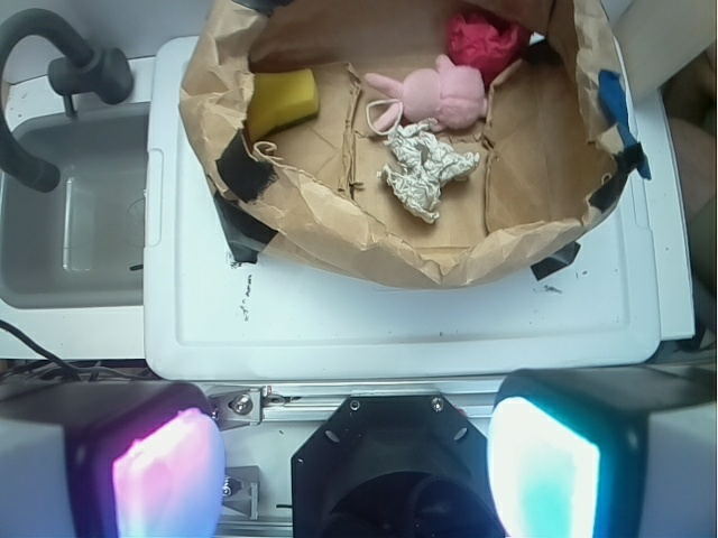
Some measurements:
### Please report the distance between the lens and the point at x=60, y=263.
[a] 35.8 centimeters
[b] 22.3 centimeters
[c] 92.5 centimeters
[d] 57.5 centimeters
a

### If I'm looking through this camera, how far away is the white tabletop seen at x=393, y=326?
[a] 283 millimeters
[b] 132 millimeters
a

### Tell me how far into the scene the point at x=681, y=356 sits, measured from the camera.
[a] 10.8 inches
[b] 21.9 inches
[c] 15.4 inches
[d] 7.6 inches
a

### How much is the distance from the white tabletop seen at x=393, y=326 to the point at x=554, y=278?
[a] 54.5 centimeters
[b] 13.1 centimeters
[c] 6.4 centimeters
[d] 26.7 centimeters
b

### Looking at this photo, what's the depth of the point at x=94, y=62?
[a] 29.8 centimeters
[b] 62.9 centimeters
a

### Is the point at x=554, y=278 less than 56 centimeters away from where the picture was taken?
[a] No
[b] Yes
b

